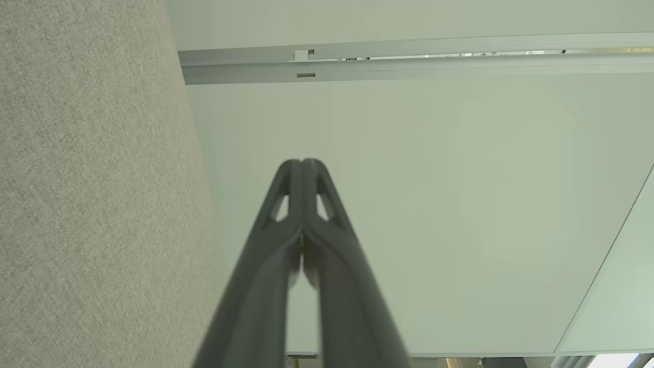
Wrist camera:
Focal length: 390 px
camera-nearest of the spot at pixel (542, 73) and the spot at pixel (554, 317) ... the spot at pixel (542, 73)
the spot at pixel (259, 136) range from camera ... 770 mm
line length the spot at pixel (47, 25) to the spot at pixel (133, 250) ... 162 mm
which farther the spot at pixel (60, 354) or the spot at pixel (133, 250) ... the spot at pixel (133, 250)
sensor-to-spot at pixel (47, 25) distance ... 179 mm
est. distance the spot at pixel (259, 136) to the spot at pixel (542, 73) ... 513 mm
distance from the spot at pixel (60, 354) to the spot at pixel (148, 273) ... 104 mm
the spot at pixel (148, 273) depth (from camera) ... 302 mm
